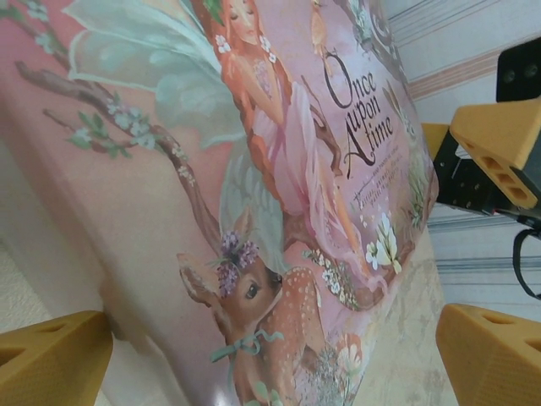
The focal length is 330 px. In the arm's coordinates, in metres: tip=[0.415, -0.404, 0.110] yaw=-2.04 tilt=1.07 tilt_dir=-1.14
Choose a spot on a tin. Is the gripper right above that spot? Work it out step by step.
Tin: pixel (278, 194)
Going straight down, the gripper lands at: (262, 320)
Gap right in the image ≈ 0.006 m
Gap up in the image ≈ 0.039 m
Image right, in the arm's axes = (cos(yaw), sin(yaw)) = (cos(-2.04), sin(-2.04)) = (-0.452, -0.892)
Image up, in the arm's axes = (-sin(yaw), cos(yaw)) = (0.892, -0.452)
Move = gap right × image right + gap up × image up = 0.006 × (-0.452, -0.892) + 0.039 × (0.892, -0.452) = (0.032, -0.023) m
New position = tip + move = (0.415, -0.404) + (0.032, -0.023) = (0.447, -0.427) m
Length of the move = √(0.032² + (-0.023)²) = 0.039 m
Lined up (within 0.02 m)? 0.039 ≥ 0.02, so no
